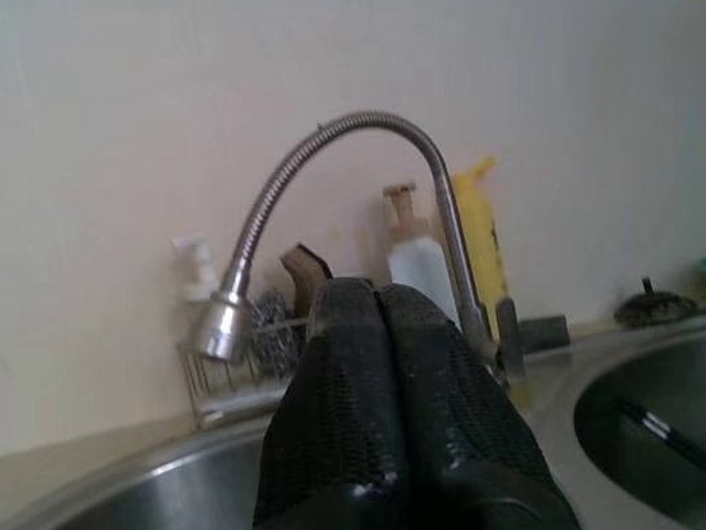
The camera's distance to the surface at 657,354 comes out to 50 centimeters.
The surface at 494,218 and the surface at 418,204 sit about 9 centimeters from each other.
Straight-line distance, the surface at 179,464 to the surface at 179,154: 30 centimeters.
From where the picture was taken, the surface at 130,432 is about 56 centimeters away.
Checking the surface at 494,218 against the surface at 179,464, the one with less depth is the surface at 179,464.
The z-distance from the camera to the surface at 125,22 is 55 centimeters.
